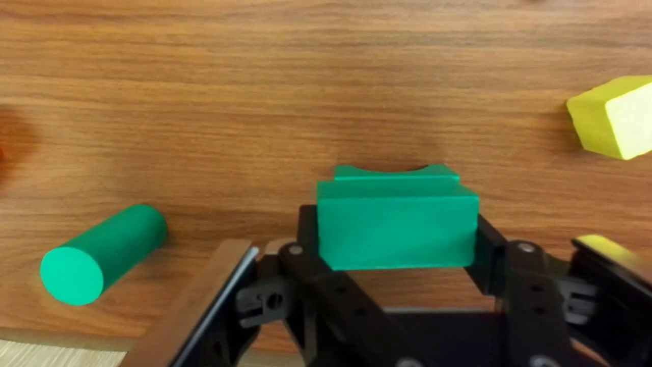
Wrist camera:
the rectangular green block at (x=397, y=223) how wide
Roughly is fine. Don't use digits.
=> four centimetres
